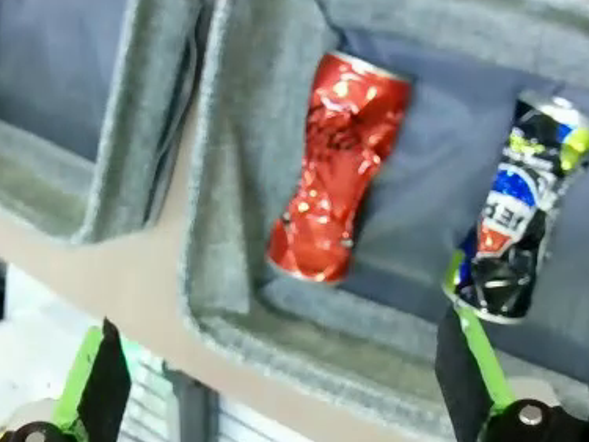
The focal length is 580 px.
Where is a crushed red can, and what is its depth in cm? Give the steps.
Location: (357, 106)
Edge pixels: (299, 275), (369, 63)
Size in the image = √((369 - 299)² + (275 - 63)²) = 223 px
True size ≈ 11.6 cm
Distance from the camera = focal length · true size / size in the image = 580 · 11.6 / 223 = 30.2 cm
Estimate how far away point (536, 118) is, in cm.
24.1
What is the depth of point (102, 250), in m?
0.424
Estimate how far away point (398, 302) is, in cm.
32.4
